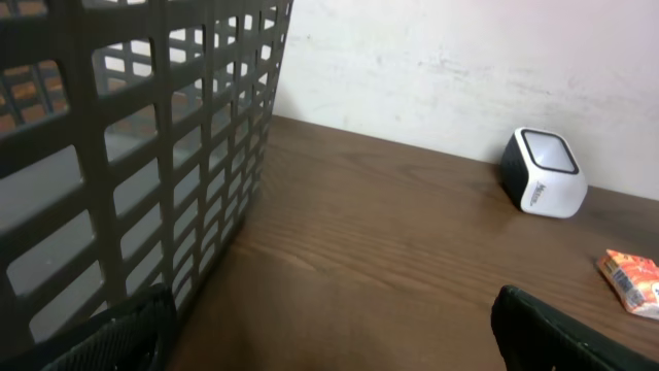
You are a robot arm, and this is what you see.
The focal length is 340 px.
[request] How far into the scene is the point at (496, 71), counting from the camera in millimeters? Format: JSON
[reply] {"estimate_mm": 528}
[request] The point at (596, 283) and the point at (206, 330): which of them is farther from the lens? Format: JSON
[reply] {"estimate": "point at (596, 283)"}
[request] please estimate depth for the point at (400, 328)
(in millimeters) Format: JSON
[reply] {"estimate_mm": 288}
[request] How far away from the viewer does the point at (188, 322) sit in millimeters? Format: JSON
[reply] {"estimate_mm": 260}
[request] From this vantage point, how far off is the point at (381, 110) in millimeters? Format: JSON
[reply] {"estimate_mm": 595}
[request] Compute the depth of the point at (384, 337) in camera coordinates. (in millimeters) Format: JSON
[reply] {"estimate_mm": 278}
